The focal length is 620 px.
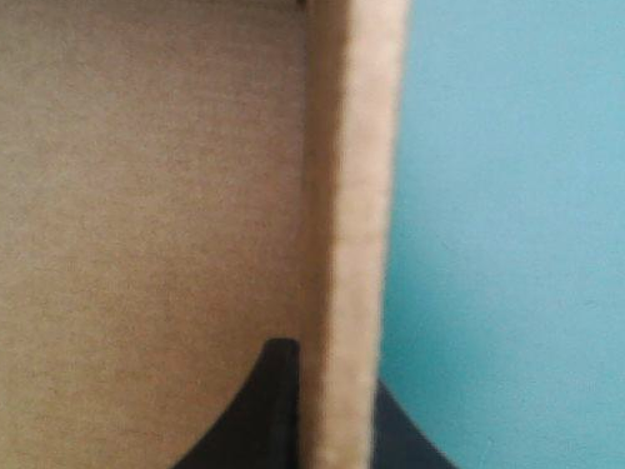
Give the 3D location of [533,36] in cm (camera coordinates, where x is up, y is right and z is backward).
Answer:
(7.3, 8.1, -22.8)

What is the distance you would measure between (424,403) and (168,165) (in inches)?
5.20

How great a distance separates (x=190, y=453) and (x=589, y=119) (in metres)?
0.196

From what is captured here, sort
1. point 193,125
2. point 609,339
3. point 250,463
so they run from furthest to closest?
point 609,339 > point 193,125 > point 250,463

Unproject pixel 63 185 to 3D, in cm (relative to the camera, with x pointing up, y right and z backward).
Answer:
(1.2, -6.2, -15.2)

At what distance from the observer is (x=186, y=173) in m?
0.152

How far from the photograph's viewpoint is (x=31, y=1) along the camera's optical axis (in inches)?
5.80

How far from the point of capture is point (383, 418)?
90 mm

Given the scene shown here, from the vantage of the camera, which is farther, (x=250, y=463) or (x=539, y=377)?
(x=539, y=377)

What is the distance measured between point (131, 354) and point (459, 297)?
12.2 centimetres

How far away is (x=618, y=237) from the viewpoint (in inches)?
8.66

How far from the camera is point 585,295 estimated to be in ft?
0.723

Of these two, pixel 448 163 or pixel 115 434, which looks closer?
pixel 115 434

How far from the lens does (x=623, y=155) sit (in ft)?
0.726

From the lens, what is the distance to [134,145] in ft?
0.496

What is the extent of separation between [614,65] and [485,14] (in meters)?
0.049

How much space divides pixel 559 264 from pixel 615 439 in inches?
2.44

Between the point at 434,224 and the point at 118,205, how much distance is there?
0.397 feet

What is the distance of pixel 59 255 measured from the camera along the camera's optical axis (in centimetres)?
15.4

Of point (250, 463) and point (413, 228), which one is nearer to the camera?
point (250, 463)

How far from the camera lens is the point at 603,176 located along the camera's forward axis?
222 mm

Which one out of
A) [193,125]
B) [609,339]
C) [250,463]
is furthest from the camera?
[609,339]

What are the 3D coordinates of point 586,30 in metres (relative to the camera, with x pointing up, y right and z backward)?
(0.074, 0.099, -0.226)
